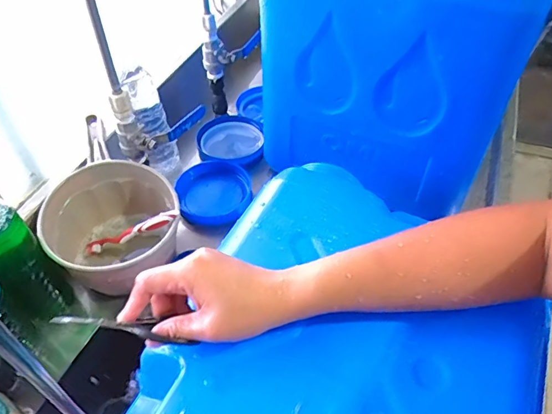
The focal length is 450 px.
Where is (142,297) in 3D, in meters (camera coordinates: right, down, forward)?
(-0.104, 0.071, 0.349)

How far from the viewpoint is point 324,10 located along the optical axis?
1.662 ft

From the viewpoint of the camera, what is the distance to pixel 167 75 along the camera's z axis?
31.17 inches

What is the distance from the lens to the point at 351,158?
0.625m

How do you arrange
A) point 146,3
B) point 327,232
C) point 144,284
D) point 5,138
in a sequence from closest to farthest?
point 144,284, point 327,232, point 5,138, point 146,3

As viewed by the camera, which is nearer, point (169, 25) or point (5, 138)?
point (5, 138)

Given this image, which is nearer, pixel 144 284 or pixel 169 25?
pixel 144 284

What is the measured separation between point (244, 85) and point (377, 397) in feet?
3.079

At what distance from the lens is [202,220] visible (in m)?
0.676

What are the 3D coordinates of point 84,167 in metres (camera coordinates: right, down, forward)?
(-0.261, -0.054, 0.609)

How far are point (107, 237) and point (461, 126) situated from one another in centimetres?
51.2

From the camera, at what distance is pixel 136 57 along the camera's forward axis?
0.794 m

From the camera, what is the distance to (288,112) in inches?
24.94

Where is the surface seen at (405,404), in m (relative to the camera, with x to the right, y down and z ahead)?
(0.099, 0.151, 0.339)

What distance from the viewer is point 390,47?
0.497 m

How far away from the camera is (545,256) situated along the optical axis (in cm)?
33.2

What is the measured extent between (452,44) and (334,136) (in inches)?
7.56

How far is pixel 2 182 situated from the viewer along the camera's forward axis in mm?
666

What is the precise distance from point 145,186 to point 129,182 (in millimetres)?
24

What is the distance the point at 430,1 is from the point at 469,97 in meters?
0.128

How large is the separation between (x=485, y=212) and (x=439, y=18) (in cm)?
21.9

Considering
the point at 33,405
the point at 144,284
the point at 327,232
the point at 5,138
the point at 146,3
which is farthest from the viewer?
the point at 146,3
